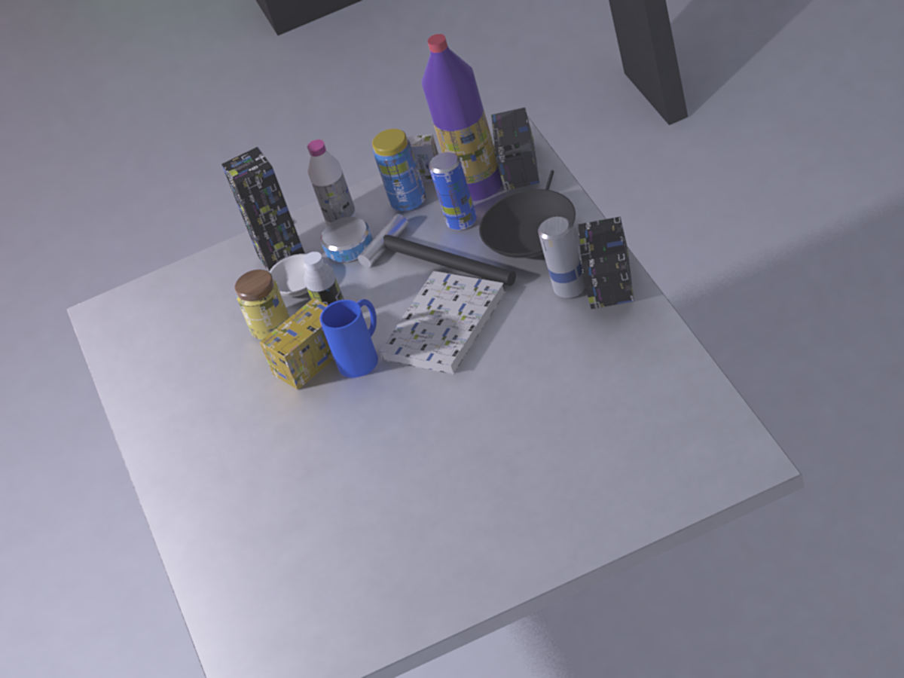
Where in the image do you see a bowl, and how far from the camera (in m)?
(522, 221), 3.406 m

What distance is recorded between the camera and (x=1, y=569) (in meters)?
4.249

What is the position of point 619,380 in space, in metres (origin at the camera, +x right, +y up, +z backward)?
(0.255, -0.064, -3.090)

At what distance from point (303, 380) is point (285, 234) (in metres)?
0.303

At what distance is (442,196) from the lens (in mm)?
3386

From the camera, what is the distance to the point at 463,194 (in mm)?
3386

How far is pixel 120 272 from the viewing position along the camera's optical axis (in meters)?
4.879

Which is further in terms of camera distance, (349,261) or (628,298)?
(349,261)

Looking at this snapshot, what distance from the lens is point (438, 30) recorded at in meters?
5.305

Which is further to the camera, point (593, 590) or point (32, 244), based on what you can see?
point (32, 244)

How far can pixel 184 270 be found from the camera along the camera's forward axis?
3.528 metres

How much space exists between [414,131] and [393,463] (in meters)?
2.061

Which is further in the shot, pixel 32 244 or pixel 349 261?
pixel 32 244

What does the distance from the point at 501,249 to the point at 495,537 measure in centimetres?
61.3

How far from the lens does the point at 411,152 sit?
3.442 m

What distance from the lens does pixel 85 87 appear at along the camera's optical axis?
5496mm

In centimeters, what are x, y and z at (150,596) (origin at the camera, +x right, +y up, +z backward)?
(-60.8, -51.9, -409.5)

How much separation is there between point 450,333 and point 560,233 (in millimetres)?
239
